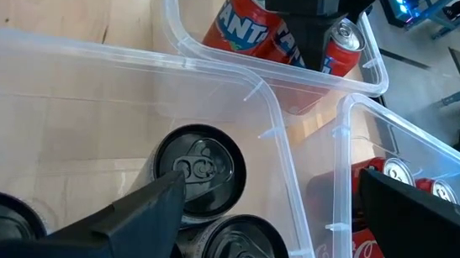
Question: In the wrist image, what vertical offset does the red can at pixel (244, 25) have from the end effector's pointing axis in mm?
Answer: 68 mm up in the wrist view.

Question: Lateral shift needed to align the end effector with the labelled can at pixel (197, 150) in mm?
Answer: 40 mm to the left, roughly.

Question: Ignoring left-right and up-down, how far ahead of the fingers along the gripper's axis is the red can at pixel (244, 25) in mm?
Answer: 237 mm or so.

Question: distance camera the labelled can at pixel (197, 150)
Answer in mm.
Answer: That's 158 mm.

Question: What's the sideways correction so the jaws line up with the red can at pixel (244, 25) in mm?
Answer: From here, 15 mm to the left.

